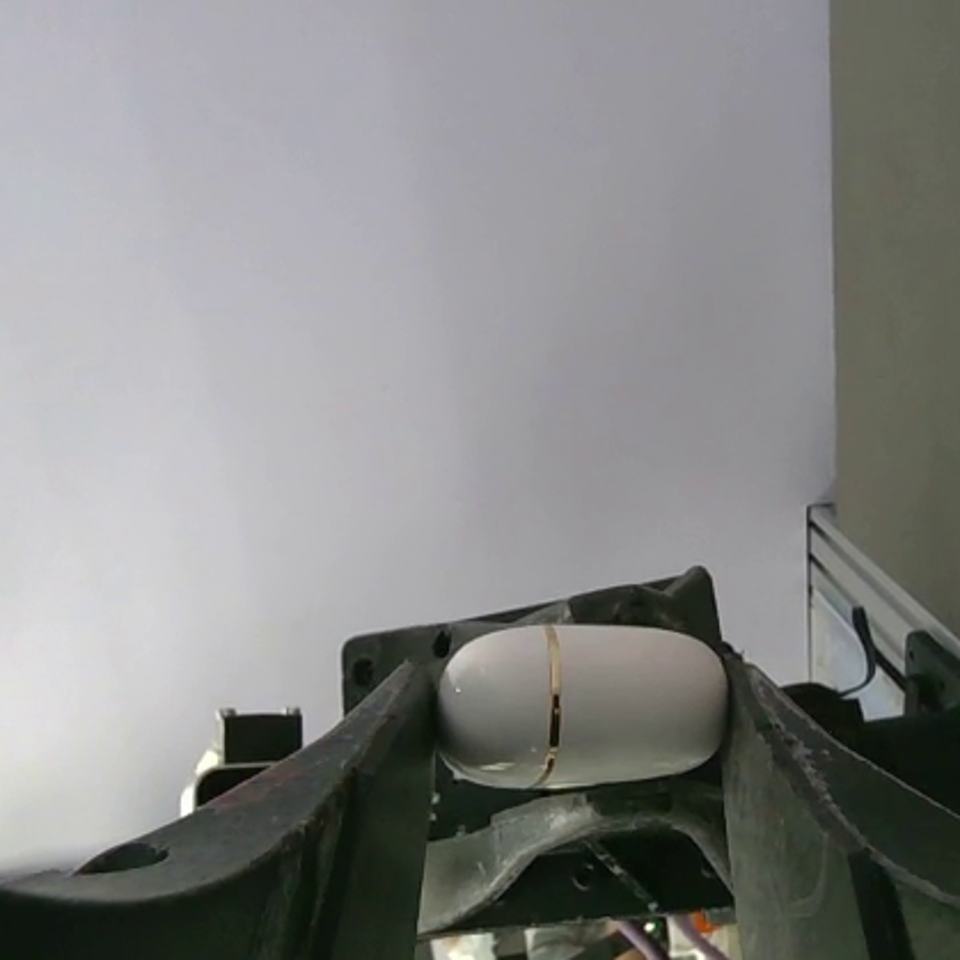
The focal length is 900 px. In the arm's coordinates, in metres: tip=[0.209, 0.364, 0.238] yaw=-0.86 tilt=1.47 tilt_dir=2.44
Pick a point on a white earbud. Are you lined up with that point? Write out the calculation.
White earbud: pixel (571, 704)
Where the gripper would land, going straight down: right of the picture
Offset right in the picture ≈ 0.013 m (measured parallel to the ground, though from here the point appears left of the landing spot)
Offset up in the picture ≈ 0.019 m
Picture right, in the arm's axes = (cos(yaw), sin(yaw)) = (cos(-0.86), sin(-0.86)) = (0.652, -0.758)
Picture up, in the arm's axes = (-sin(yaw), cos(yaw)) = (0.758, 0.652)
Move = offset right * picture right + offset up * picture up = 0.013 * (0.652, -0.758) + 0.019 * (0.758, 0.652) = (0.023, 0.003) m
Target = tip + move = (0.209, 0.364) + (0.023, 0.003) = (0.232, 0.367) m
Length of the move = sqrt(0.023^2 + 0.003^2) = 0.023 m
Lined up (within 0.02 m)? 0.023 >= 0.02, so no
